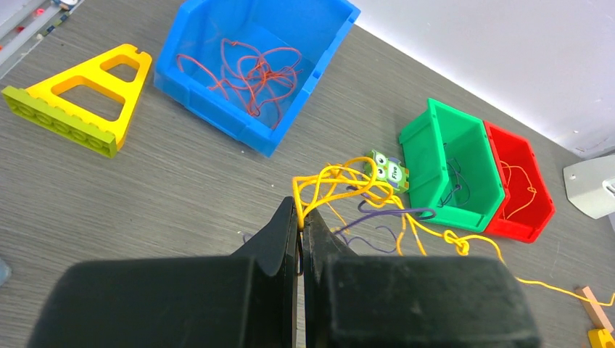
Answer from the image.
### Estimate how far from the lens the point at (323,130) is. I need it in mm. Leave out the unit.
460

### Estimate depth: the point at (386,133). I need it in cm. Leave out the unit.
52.1

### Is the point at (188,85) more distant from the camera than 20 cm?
Yes

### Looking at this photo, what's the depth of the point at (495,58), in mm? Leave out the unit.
661

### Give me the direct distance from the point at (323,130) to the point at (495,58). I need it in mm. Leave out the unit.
466

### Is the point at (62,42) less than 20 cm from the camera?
No

